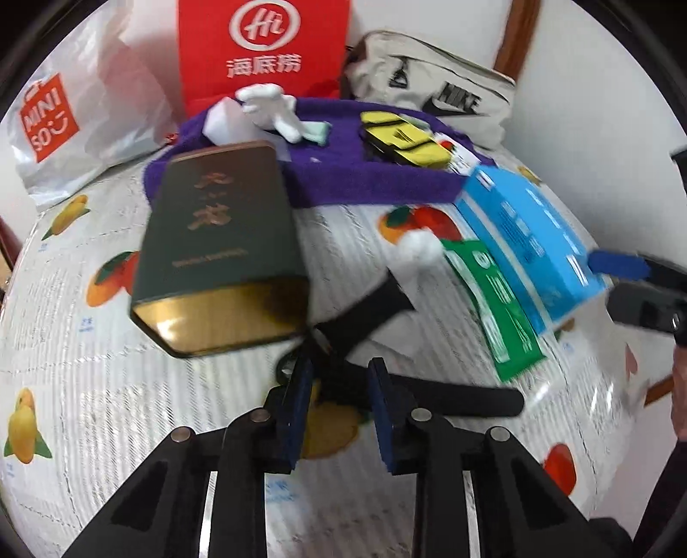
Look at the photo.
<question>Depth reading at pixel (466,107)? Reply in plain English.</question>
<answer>From the lens, pixel (466,107) is about 32.5cm away.</answer>
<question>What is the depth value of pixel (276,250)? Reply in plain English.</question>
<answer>The z-distance from the camera to pixel (276,250) is 10.1cm.</answer>
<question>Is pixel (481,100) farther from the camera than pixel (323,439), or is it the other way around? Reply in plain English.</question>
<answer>Between pixel (481,100) and pixel (323,439), the more distant from the lens is pixel (481,100).</answer>
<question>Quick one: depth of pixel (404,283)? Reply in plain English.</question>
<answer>Looking through the camera, pixel (404,283) is about 17.7cm away.</answer>
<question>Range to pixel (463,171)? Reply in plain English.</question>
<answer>Pixel (463,171) has a depth from the camera of 26.0cm.</answer>
